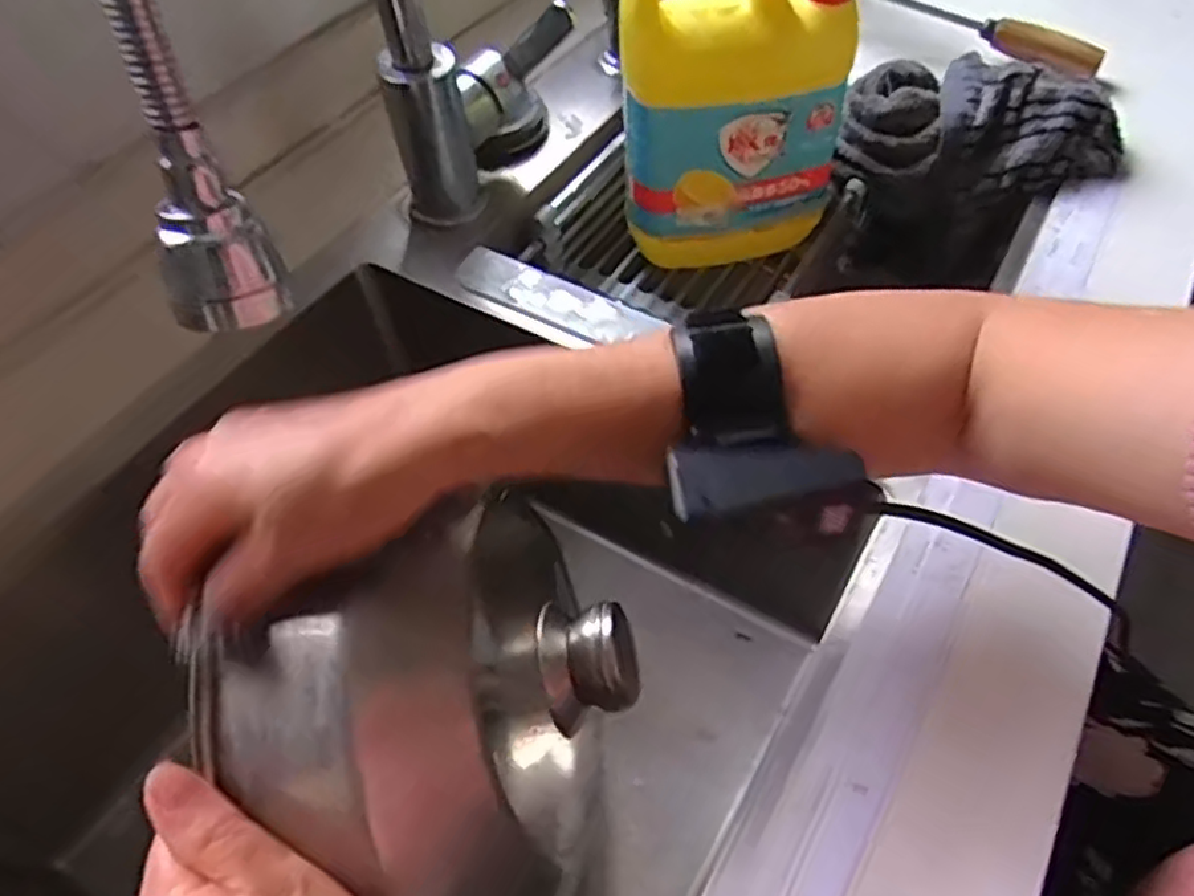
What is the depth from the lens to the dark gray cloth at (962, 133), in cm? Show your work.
Opposite edges: (839, 129), (1124, 148)
Real size parallel to the image plane ≈ 20.4 cm
Size in the image = √((1124 - 839)² + (148 - 129)²) = 286 px
Focal length ≈ 830 px
Depth = focal length × real size / size in the image = 830 × 20.4 / 286 = 59.2 cm
